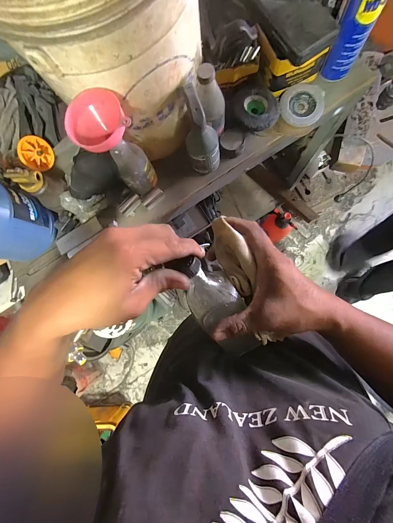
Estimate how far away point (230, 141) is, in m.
0.518
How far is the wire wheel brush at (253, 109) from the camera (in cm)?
51.7
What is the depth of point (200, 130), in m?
0.435
